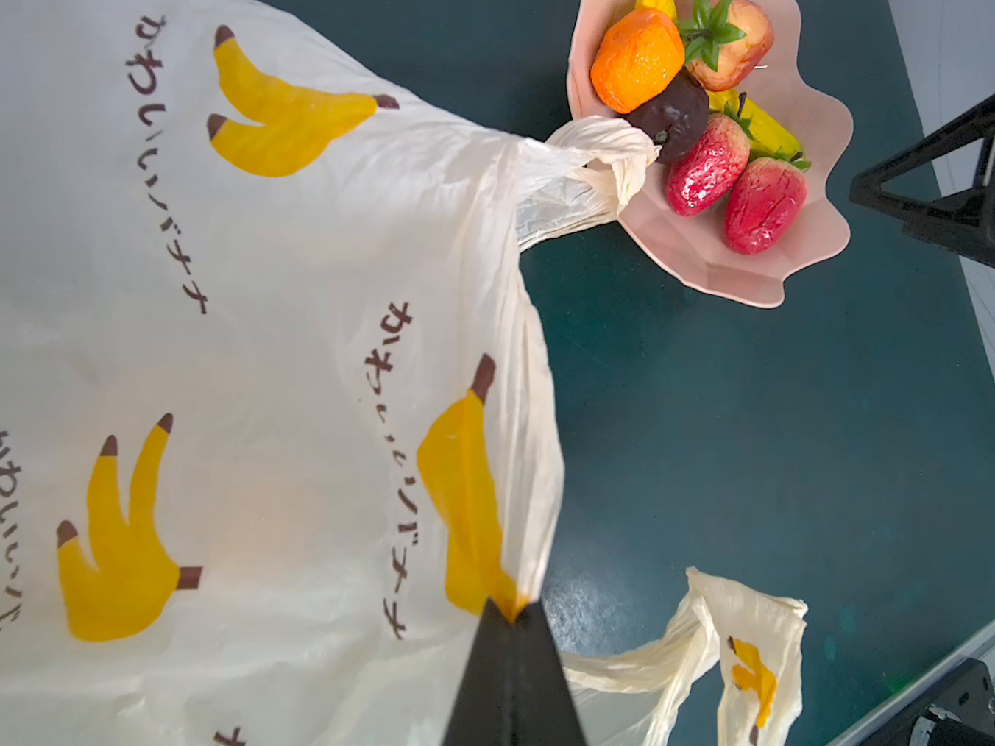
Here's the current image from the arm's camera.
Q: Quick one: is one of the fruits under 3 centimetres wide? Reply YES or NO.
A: NO
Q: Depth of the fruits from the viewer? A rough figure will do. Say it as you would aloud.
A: thirty-six centimetres
